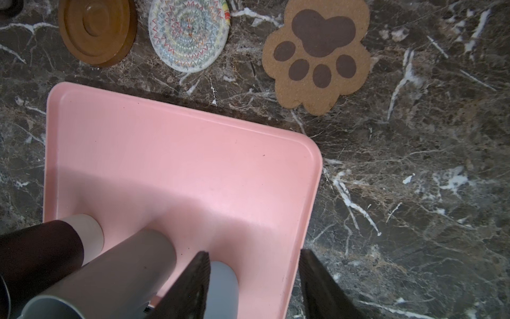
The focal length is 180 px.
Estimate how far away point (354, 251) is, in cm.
22.0
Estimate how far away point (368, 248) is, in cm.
21.7
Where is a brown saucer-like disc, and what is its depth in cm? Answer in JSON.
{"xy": [96, 23], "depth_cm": 23.5}
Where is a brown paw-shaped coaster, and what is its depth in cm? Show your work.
Position in the image: (316, 58)
Edges: (262, 57), (370, 57)
Size in the image = 370 - 262 = 108 px
Actual size ≈ 11.6 cm
Distance = focal length * actual size / size in the image = 180 * 11.6 / 108 = 19.3 cm
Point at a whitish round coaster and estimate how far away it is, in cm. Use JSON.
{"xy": [188, 25], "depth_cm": 21.7}
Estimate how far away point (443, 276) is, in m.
0.207
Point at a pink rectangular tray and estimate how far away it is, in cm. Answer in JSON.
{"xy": [211, 178], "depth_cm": 23.6}
